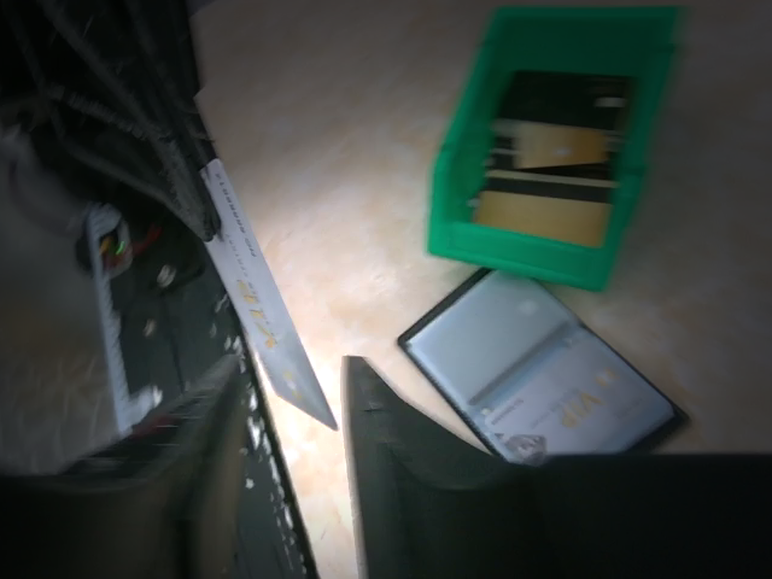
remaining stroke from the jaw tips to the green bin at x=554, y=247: 15.5 centimeters
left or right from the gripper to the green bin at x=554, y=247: right
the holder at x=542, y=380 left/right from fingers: right by 15.3 centimeters
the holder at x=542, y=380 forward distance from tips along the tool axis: 9.3 centimeters
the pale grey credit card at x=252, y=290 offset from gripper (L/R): left by 1.4 centimeters
